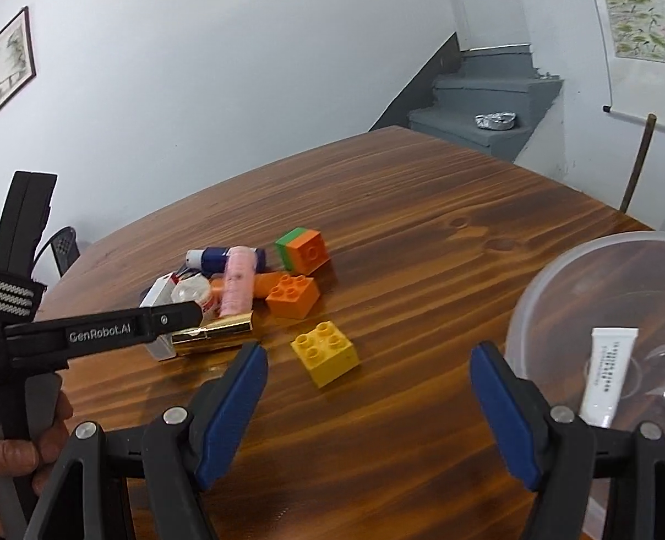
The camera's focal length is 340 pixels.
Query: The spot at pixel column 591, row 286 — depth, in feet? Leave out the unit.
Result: 0.6
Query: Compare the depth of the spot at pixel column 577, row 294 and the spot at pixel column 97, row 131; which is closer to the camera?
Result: spot at pixel column 577, row 294
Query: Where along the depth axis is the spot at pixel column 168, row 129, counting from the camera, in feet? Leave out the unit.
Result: 5.4
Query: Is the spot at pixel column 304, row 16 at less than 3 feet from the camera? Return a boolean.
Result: false
